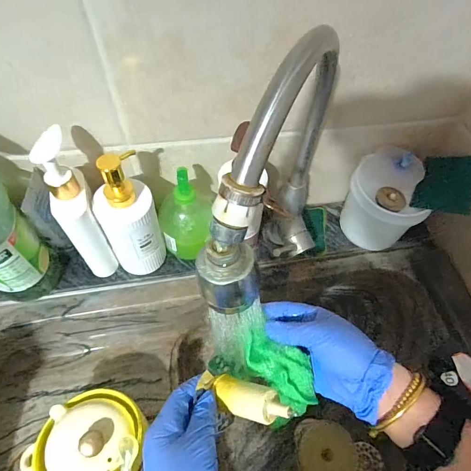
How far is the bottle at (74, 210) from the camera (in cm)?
46.6
